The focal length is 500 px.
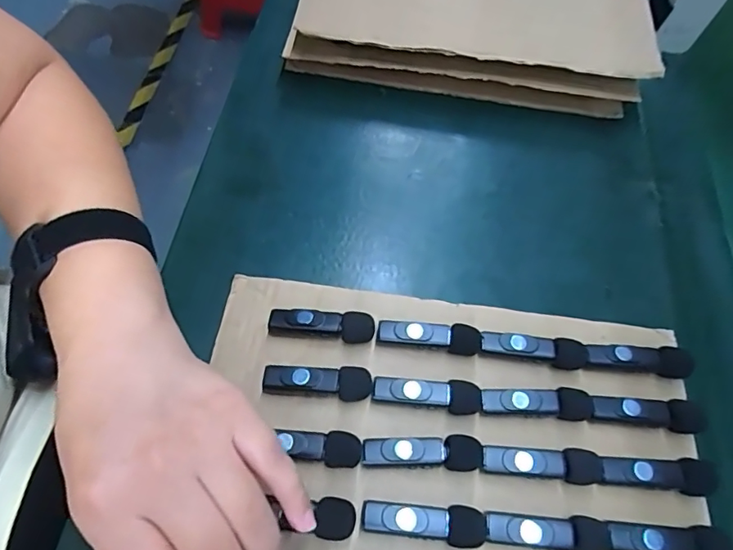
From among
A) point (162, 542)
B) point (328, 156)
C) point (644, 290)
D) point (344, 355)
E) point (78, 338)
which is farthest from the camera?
point (328, 156)

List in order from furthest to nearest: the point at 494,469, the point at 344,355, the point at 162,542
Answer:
the point at 344,355
the point at 494,469
the point at 162,542

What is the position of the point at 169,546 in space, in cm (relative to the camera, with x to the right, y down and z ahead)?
(-7.7, 10.7, 19.5)

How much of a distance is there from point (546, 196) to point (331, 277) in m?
0.181

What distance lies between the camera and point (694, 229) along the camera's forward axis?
15.16 inches

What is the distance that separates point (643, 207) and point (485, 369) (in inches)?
7.42

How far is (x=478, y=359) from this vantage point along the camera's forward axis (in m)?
0.316

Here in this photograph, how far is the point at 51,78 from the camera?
1.005 ft

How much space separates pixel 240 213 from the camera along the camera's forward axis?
1.181ft

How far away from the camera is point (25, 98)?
293 mm

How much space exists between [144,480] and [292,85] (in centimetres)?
34.4

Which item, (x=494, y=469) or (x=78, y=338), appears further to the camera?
(x=494, y=469)

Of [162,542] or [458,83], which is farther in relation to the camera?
[458,83]

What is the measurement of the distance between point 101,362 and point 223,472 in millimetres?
79

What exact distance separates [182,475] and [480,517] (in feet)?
0.513

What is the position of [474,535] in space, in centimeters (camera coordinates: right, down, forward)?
(5.7, 13.7, 26.1)

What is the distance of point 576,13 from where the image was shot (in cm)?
53.2

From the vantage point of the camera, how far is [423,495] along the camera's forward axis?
27.8cm

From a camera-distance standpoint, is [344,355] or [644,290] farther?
[644,290]

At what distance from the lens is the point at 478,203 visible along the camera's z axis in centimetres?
38.2

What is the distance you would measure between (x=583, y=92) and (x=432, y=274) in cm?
20.5

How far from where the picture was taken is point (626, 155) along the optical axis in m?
0.402

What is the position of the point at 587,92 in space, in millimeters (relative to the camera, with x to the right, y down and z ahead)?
(180, -148, 403)
